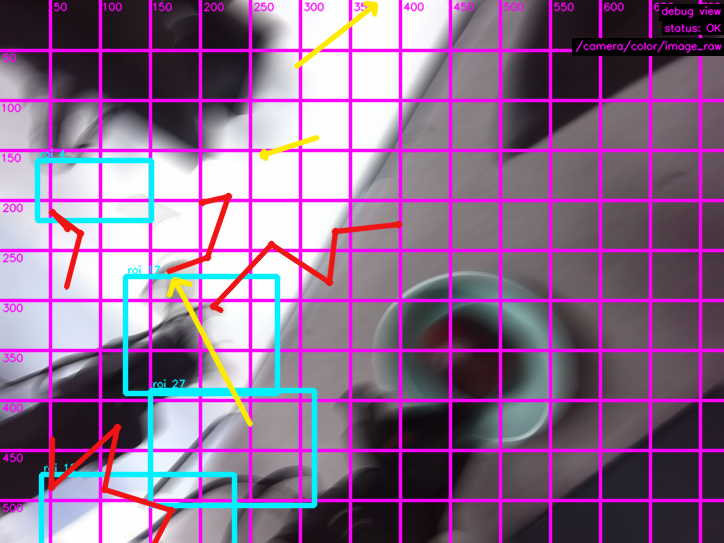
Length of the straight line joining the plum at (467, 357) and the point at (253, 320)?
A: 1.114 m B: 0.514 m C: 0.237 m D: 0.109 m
C: 0.237 m

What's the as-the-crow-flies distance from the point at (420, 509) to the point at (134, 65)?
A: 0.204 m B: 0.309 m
B: 0.309 m

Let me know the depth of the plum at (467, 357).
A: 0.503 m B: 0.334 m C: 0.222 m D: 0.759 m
B: 0.334 m

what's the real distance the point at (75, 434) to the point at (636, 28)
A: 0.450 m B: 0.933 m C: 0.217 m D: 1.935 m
A: 0.450 m

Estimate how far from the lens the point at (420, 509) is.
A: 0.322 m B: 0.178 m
A: 0.322 m

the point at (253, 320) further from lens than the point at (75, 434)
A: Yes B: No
A: Yes

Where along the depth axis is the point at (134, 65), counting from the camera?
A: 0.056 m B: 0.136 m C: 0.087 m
C: 0.087 m

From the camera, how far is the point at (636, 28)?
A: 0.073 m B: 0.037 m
A: 0.073 m

